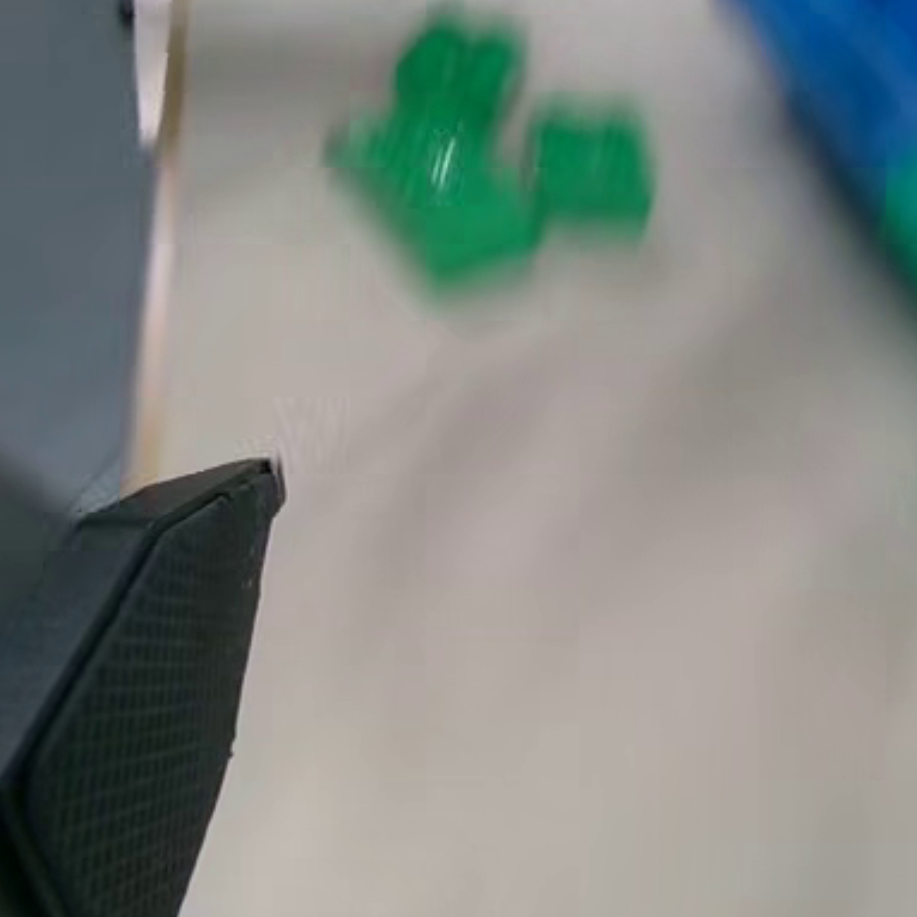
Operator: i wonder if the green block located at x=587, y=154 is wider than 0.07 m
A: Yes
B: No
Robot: B
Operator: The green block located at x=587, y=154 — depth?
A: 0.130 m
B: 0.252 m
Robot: B
